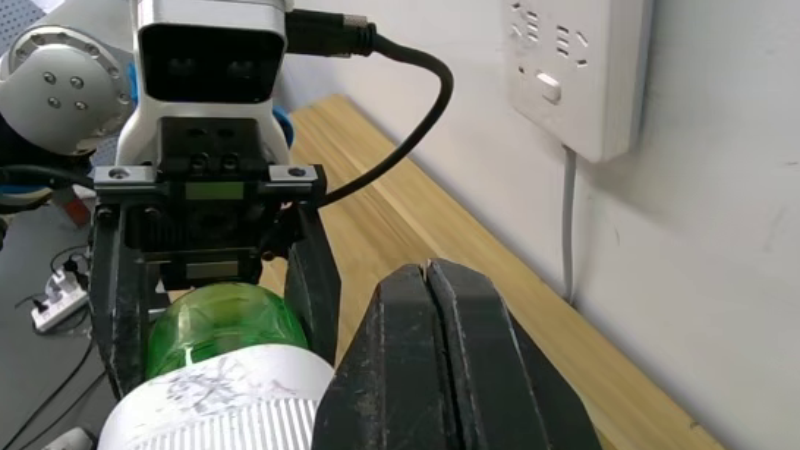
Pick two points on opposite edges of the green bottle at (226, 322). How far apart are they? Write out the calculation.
Real size ≈ 3.6 cm
Edge pixels: (150, 338), (289, 310)
Size in the image = √((289 − 150)² + (338 − 310)²) = 142 px
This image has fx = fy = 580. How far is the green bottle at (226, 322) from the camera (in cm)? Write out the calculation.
Distance = focal length × real size ÷ size in the image = 580 × 3.6 ÷ 142 = 14.7 cm
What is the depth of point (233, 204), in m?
0.188
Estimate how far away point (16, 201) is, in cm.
29.8
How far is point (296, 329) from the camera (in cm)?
15.5
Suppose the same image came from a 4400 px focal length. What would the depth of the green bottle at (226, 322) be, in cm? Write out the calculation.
Distance = focal length × real size ÷ size in the image = 4400 × 3.6 ÷ 142 = 111.5 cm
